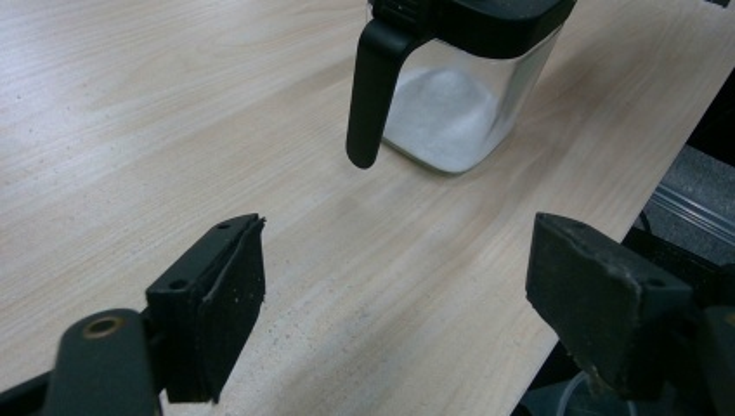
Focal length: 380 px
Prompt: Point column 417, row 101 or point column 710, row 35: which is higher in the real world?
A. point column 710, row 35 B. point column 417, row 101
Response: B

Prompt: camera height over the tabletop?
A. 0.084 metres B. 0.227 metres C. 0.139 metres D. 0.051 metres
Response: C

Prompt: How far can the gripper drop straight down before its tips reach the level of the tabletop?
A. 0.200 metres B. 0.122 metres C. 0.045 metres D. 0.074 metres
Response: C

